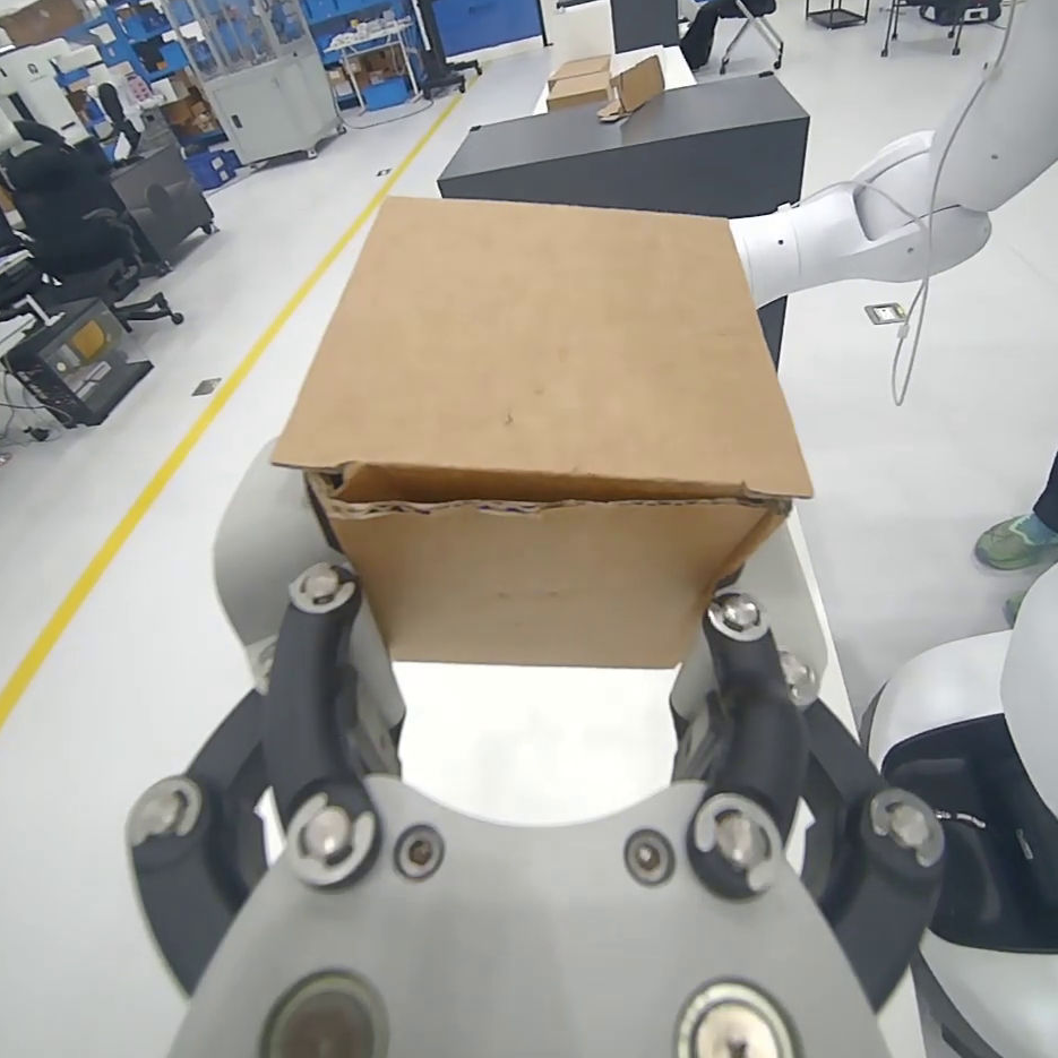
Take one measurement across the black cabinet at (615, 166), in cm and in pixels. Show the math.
True span ≈ 72.6 cm
Edge pixels: (441, 193), (806, 137)
Apparent span = sqrt((806 - 441)^2 + (193 - 137)^2) = 369 px
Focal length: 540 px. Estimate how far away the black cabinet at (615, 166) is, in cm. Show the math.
Depth = focal length * true span / apparent span = 540 * 72.6 / 369 = 106.2 cm
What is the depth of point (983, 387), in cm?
160.2
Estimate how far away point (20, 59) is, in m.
2.97
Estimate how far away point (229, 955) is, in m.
0.05
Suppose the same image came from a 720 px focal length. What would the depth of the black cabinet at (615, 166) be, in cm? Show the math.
Depth = focal length * true span / apparent span = 720 * 72.6 / 369 = 141.7 cm
